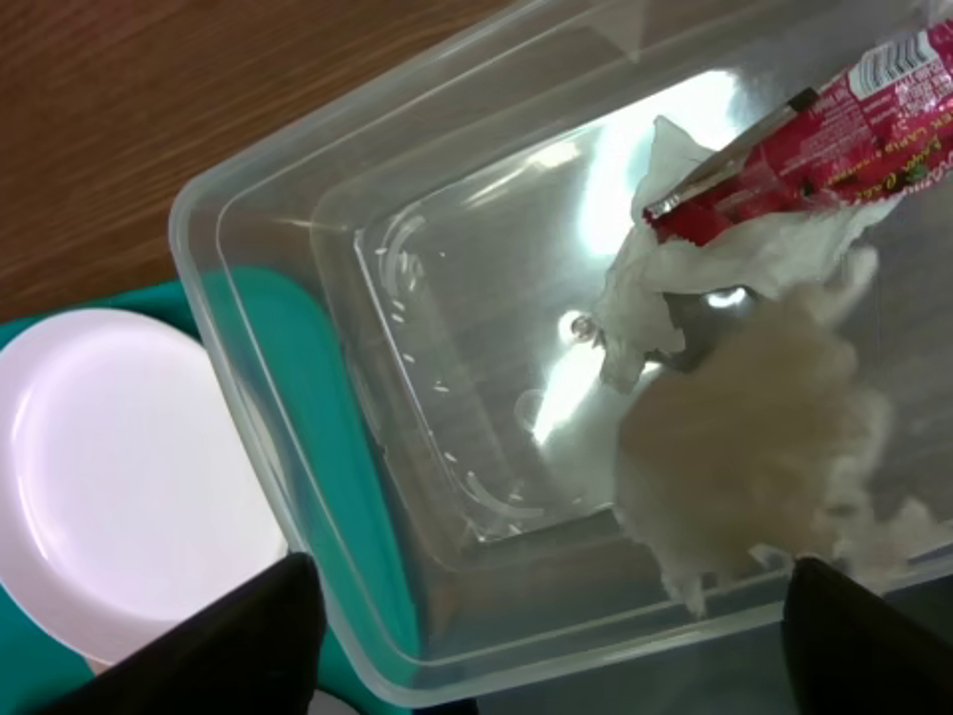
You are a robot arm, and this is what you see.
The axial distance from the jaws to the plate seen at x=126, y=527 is 7.8 in.
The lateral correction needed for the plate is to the left.
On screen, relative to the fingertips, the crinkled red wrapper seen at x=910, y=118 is higher.
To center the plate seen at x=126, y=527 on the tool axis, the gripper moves 8.9 in to the left and 6.0 in down.
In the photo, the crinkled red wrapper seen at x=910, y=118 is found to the right of the gripper.
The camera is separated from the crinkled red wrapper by 8.9 in.
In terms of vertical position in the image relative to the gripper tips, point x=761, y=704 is further down.
